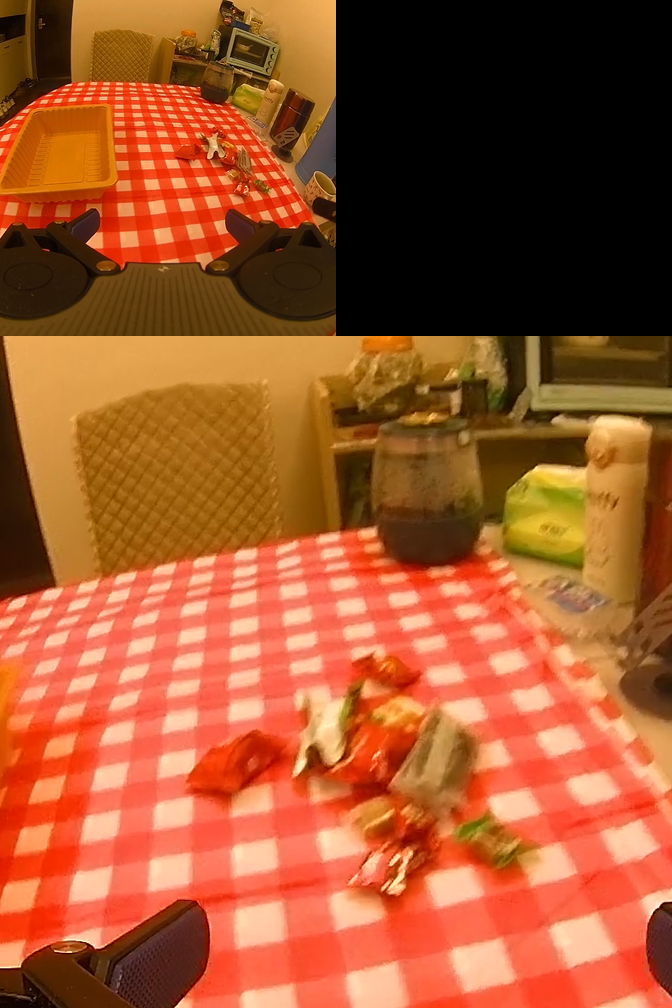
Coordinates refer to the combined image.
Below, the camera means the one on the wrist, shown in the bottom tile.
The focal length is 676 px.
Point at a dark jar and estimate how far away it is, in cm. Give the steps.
Pixel: (427, 501)
Edges: (371, 490), (483, 490)
Span in the image = 483 − 371 = 112 px
Physical span ≈ 12.7 cm
Distance from the camera = focal length × physical span ÷ span in the image = 676 × 12.7 ÷ 112 = 76.7 cm
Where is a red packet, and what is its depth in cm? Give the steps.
Pixel: (236, 762)
Edges: (194, 792), (273, 735)
Span in the image = √((273 − 194)² + (792 − 735)²) = 97 px
Physical span ≈ 7.0 cm
Distance from the camera = focal length × physical span ÷ span in the image = 676 × 7.0 ÷ 97 = 48.8 cm
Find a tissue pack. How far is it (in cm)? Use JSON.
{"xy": [545, 508], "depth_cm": 74.3}
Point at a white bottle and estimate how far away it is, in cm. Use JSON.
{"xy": [614, 508], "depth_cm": 60.5}
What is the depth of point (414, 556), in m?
0.745
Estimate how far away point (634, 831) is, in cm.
40.0
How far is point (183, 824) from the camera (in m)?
0.427
